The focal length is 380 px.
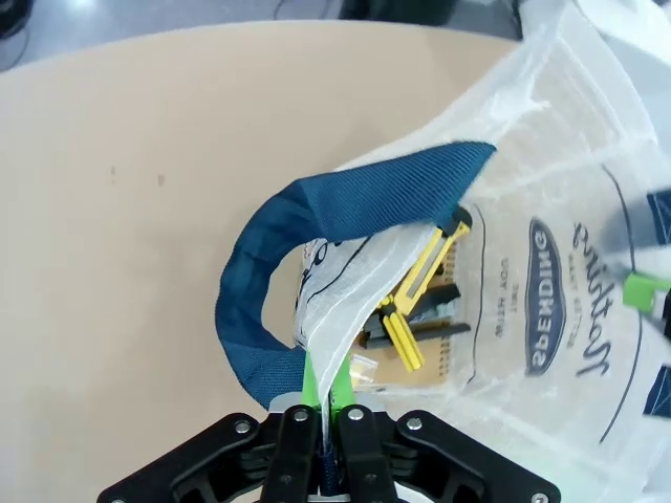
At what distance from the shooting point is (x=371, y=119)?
423 millimetres

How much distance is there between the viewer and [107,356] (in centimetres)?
35.2

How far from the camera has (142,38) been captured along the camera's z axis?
36.4 cm

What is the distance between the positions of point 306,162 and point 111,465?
426mm

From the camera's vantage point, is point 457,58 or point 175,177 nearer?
point 175,177

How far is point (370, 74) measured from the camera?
1.393 ft

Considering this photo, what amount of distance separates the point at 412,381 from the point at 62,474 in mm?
461

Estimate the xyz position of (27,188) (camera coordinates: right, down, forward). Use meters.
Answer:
(-0.357, -0.080, 0.332)

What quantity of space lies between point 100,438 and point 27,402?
0.348ft

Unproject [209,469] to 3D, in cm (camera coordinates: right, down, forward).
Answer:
(-3.2, 5.4, 8.2)

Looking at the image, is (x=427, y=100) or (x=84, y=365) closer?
(x=84, y=365)

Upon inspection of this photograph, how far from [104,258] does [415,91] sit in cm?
41.3

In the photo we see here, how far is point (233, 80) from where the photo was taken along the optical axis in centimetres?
38.9

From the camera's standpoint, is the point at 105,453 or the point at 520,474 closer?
the point at 520,474

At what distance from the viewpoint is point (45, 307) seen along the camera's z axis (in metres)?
0.336

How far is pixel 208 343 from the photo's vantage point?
14.90 inches

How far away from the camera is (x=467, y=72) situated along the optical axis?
17.95 inches
